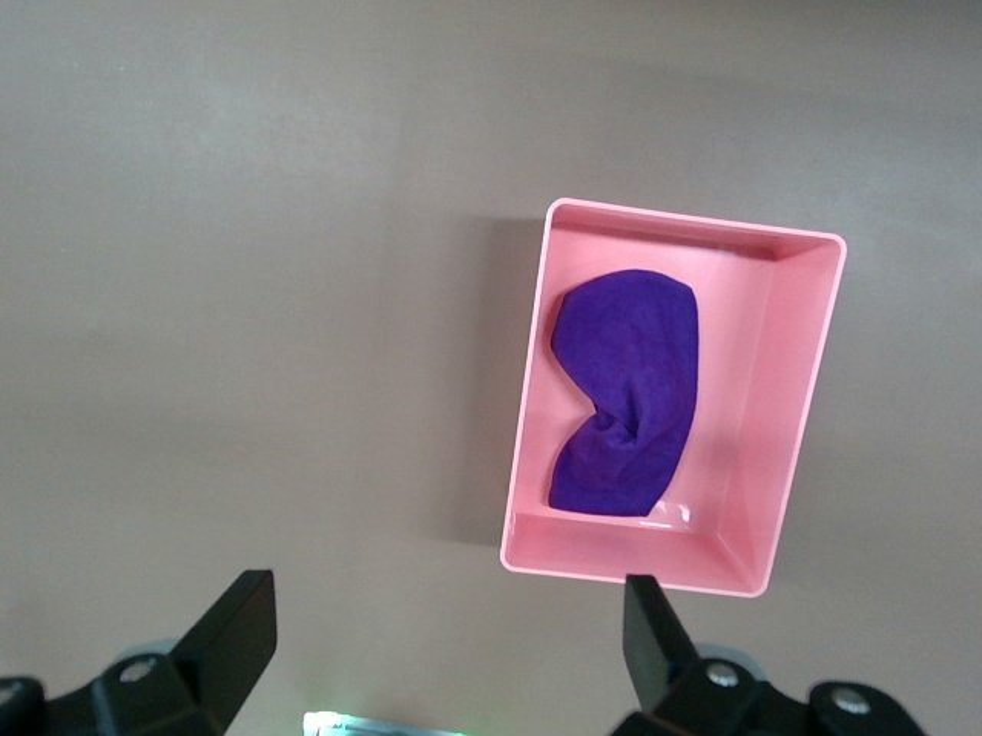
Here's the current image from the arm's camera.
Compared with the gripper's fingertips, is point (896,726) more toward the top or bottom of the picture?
bottom
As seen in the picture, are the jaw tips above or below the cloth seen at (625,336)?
below
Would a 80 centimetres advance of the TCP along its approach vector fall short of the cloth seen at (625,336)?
no
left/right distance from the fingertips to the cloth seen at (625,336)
0.14 metres to the right
